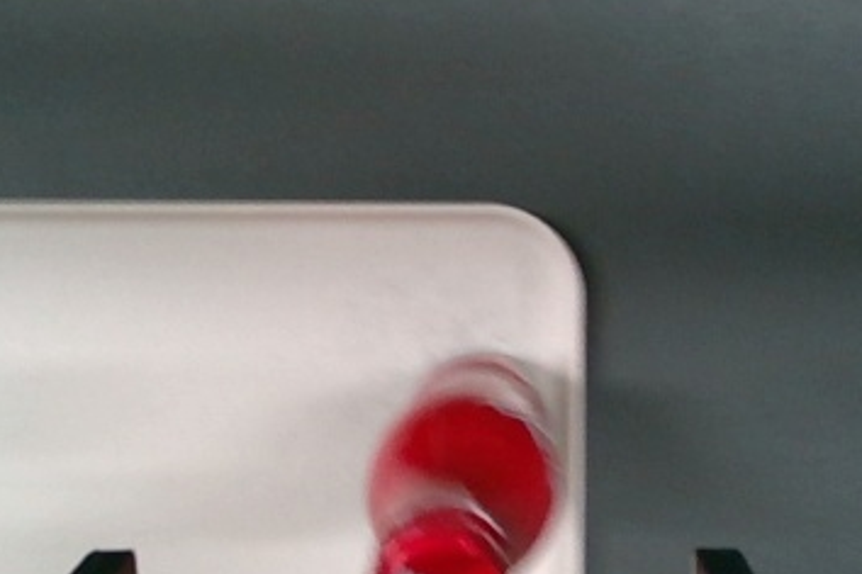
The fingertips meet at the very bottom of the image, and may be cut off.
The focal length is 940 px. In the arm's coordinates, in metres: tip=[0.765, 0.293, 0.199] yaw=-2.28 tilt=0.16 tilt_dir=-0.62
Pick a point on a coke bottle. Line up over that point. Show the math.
Coke bottle: at (459, 502)
Spot straight below the gripper: (417, 525)
Gap right in the image ~ 0.008 m
Gap up in the image ~ -0.001 m
Image right, in the arm's axes = (cos(yaw), sin(yaw)) = (cos(-2.28), sin(-2.28)) = (-0.651, -0.759)
Image up, in the arm's axes = (-sin(yaw), cos(yaw)) = (0.759, -0.651)
Move = gap right * image right + gap up * image up = 0.008 * (-0.651, -0.759) + (-0.001) * (0.759, -0.651) = (-0.006, -0.005) m
New position = tip + move = (0.765, 0.293) + (-0.006, -0.005) = (0.759, 0.288) m
Distance to move = sqrt((-0.006)**2 + (-0.005)**2) = 0.008 m
Lined up before moving (within 0.02 m)? 0.008 < 0.02, so yes
